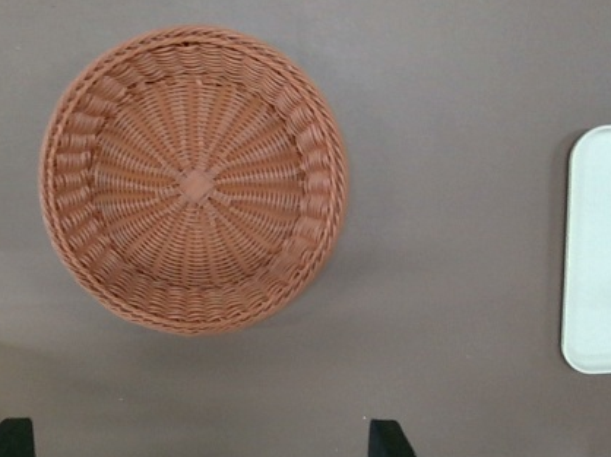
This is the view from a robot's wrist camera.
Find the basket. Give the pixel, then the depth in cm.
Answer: (193, 181), 57.1 centimeters
